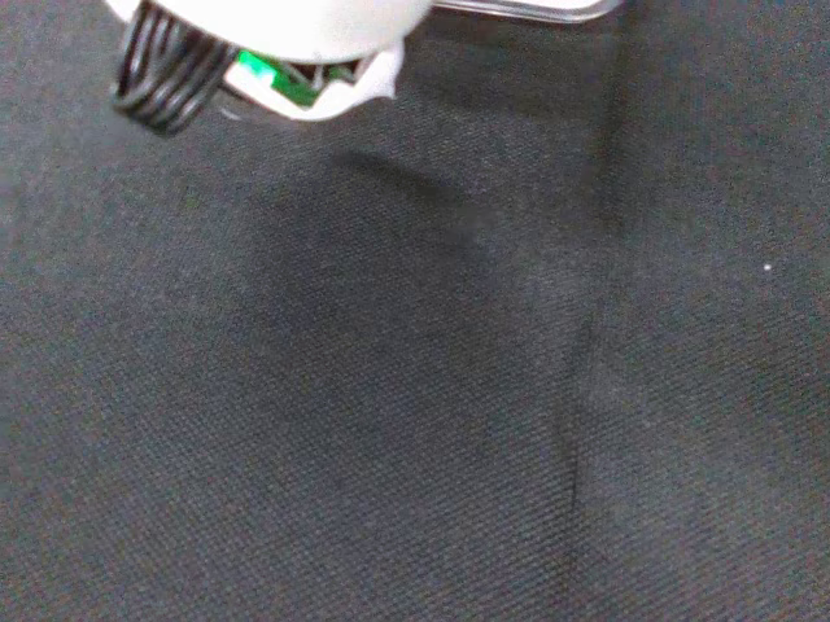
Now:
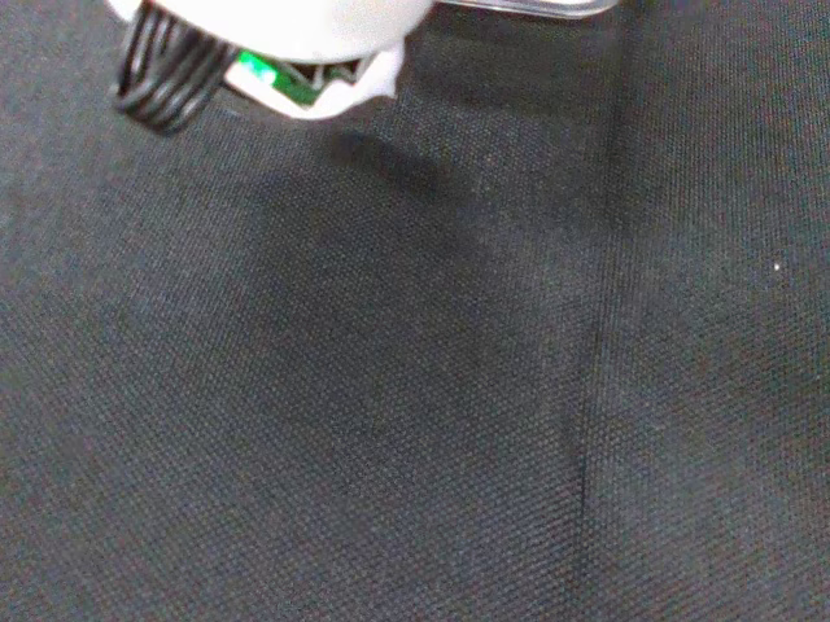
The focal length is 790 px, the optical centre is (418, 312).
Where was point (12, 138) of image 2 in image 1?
[16, 139]
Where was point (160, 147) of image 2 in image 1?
[161, 148]
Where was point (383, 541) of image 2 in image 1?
[377, 535]
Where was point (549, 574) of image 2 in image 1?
[540, 568]
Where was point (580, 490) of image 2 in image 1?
[571, 485]
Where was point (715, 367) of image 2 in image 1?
[706, 365]
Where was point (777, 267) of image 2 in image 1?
[767, 268]
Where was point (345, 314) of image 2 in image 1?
[342, 313]
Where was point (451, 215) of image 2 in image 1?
[448, 216]
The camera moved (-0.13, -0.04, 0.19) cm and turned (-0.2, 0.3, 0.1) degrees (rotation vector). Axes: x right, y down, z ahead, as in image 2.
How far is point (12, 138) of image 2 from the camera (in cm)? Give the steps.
In image 1: (16, 139)
Lens distortion: small
Without the rotation = (16, 139) rotated by (0.2, -0.3, -0.1) degrees = (10, 136)
Disparity in x = 10 - 12 = -2 px, too small to triangulate
Estimated depth ≈ 12.8 cm
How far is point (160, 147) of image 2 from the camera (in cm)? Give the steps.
In image 1: (161, 148)
Lens distortion: small
Without the rotation = (161, 148) rotated by (0.2, -0.3, -0.1) degrees = (156, 145)
Disparity in x = 156 - 160 = -4 px, too small to triangulate
Estimated depth ≈ 12.8 cm
